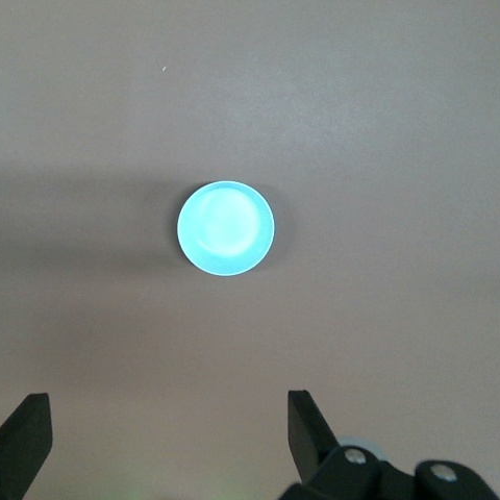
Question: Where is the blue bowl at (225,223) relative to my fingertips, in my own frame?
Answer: right 5.3 centimeters, up 5.3 centimeters, forward 38.1 centimeters

